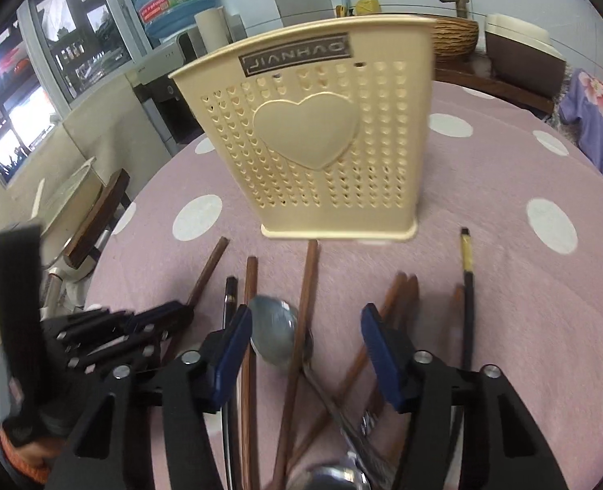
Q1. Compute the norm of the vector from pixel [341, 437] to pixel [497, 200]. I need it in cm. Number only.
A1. 23.3

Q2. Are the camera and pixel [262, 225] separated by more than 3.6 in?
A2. Yes.

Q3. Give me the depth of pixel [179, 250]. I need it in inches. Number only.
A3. 9.5

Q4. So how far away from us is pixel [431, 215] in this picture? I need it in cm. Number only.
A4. 18.9

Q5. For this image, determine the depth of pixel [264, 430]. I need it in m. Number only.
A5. 0.124

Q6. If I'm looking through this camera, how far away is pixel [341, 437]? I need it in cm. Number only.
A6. 11.2

